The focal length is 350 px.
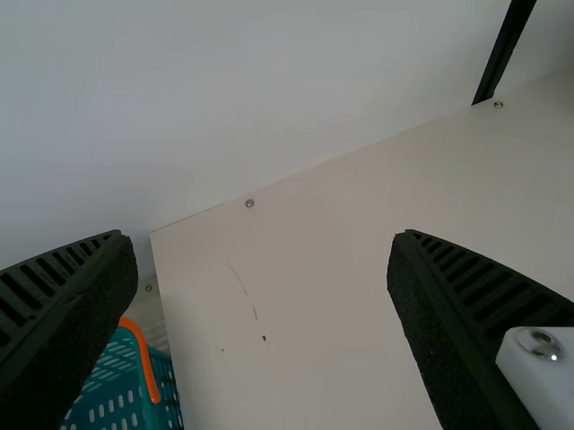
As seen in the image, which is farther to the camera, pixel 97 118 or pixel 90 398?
pixel 90 398

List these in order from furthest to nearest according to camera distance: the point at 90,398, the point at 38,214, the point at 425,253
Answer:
the point at 90,398
the point at 38,214
the point at 425,253

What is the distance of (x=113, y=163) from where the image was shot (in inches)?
16.59

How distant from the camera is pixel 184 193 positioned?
51.3cm

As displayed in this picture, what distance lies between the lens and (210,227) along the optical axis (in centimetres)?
54.9

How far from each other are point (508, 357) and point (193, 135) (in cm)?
41.4

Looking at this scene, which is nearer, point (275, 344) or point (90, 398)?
point (275, 344)

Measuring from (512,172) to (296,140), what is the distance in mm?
322

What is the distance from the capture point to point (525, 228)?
18.47 inches

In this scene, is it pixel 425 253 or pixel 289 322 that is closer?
pixel 425 253

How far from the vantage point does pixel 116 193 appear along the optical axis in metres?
0.464

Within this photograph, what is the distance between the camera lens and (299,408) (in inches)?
16.42

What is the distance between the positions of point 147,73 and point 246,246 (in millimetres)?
274

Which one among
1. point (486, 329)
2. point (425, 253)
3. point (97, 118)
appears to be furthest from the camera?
point (97, 118)

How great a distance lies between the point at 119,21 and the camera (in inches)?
11.68

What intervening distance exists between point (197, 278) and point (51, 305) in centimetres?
45.1

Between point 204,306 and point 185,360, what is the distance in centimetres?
7.3

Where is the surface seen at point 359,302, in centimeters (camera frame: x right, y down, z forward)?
(9.5, 12.3, 46.2)

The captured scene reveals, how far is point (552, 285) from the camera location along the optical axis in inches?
17.03

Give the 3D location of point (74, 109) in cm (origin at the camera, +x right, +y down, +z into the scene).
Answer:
(-21.3, -10.0, 34.8)

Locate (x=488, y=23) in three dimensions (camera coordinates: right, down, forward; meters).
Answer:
(0.257, -0.237, 0.442)

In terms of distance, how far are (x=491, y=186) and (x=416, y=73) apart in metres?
0.196

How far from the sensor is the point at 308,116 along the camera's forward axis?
0.468 meters
